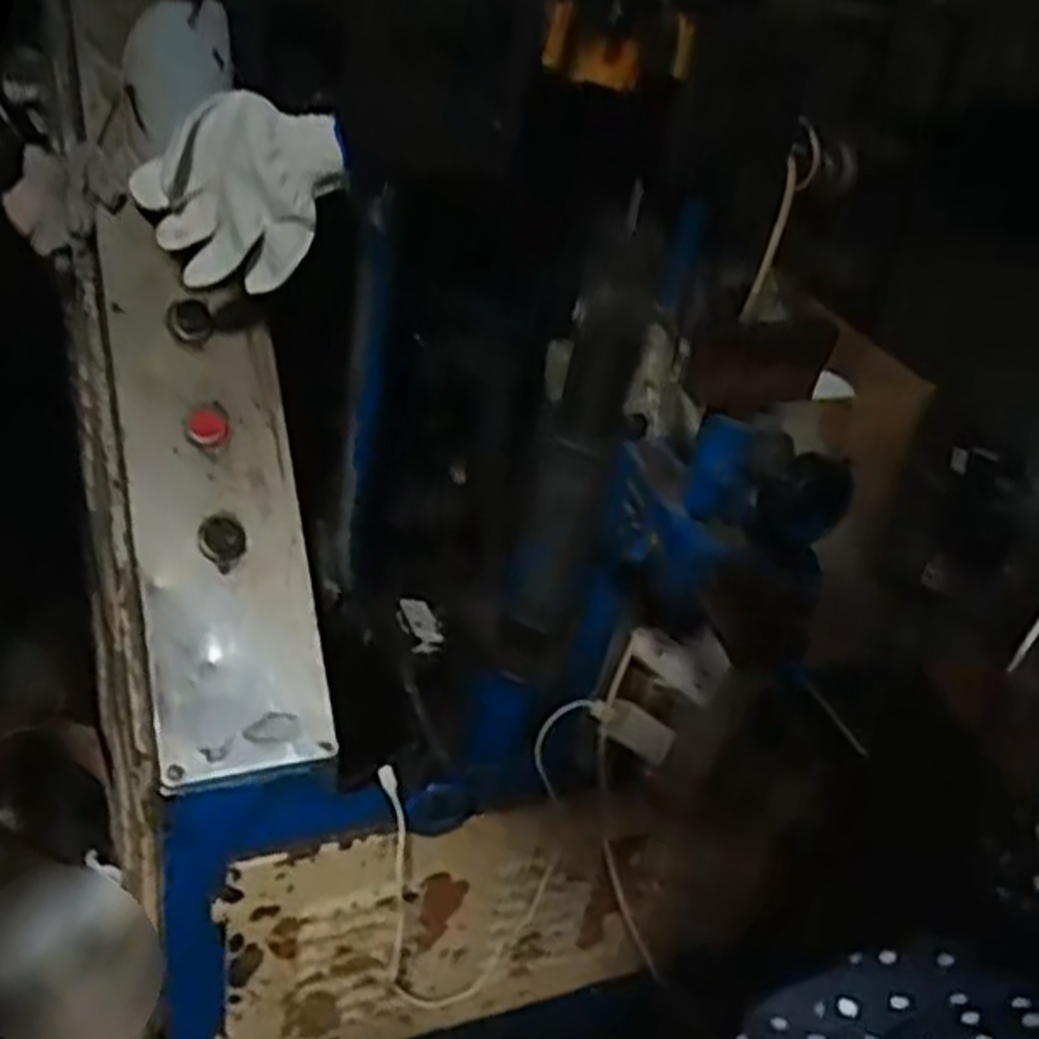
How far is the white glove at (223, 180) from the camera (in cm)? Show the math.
Opposite edges: (127, 184), (345, 184)
Actual size ≈ 14.3 cm
Apparent size = 345 − 127 = 218 px
Focal length ≈ 1080 px
Depth = focal length × actual size / apparent size = 1080 × 14.3 / 218 = 70.8 cm
